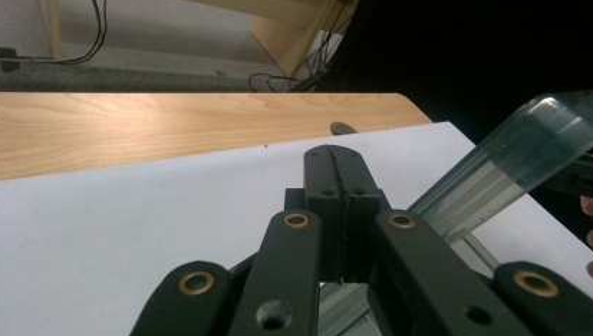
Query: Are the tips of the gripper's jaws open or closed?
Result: The tips of the gripper's jaws are closed together.
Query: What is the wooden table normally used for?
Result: A table is normally used as a flat surface to put things on or work at.
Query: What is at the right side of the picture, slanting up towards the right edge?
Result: It is a clear, see-through tube-like object.
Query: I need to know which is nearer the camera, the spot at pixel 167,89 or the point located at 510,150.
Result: The point located at 510,150.
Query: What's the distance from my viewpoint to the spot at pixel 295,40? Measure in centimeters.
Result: 178.7 centimetres.
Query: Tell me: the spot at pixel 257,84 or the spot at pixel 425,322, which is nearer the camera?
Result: The spot at pixel 425,322.
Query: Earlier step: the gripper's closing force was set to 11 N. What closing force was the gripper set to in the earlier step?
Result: The gripper's closing force was set to 11 N.
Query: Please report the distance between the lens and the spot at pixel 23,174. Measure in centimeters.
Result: 19.7 centimetres.
